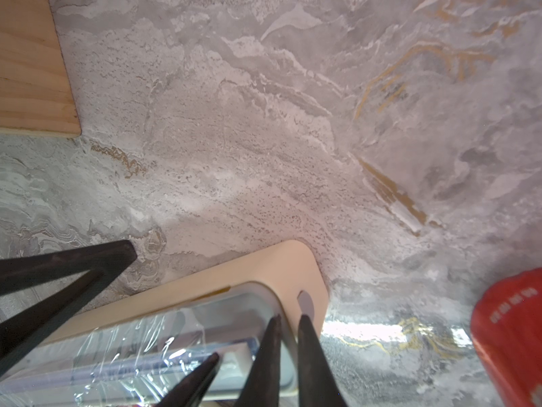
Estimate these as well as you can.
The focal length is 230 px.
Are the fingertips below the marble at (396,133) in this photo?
Yes.

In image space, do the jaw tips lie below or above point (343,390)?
In the camera image, the jaw tips are above point (343,390).

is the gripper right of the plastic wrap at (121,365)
yes

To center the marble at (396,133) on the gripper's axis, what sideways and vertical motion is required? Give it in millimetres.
Move the gripper 59 mm right and 62 mm up.

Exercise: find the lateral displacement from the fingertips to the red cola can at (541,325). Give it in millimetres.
About 93 mm right.

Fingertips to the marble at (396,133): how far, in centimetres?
About 10.8 cm from the marble at (396,133).

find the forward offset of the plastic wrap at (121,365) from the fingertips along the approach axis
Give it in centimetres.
Roughly 1.3 cm ahead of the tips.

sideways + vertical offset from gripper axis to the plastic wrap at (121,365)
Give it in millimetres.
Move 95 mm left and 49 mm down.

